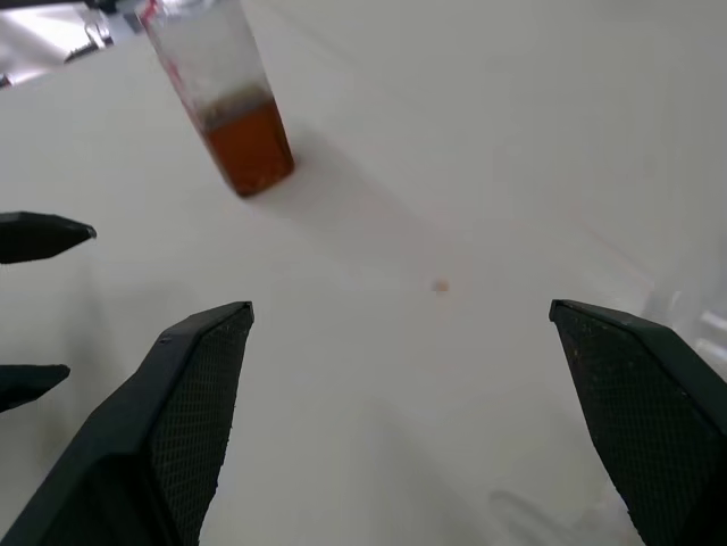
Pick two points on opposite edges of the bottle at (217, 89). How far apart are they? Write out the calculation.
True span ≈ 5.5 cm
Opposite edges: (184, 105), (262, 69)
Apparent span = √((262 − 184)² + (105 − 69)²) = 86 px
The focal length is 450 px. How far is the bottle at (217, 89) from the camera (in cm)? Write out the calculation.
Depth = focal length × true span ÷ apparent span = 450 × 5.5 ÷ 86 = 28.8 cm
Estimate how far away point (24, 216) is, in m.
0.218
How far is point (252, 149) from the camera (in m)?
0.314
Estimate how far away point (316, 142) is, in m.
0.374
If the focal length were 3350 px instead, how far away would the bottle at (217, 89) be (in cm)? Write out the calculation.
Depth = focal length × true span ÷ apparent span = 3350 × 5.5 ÷ 86 = 214.2 cm
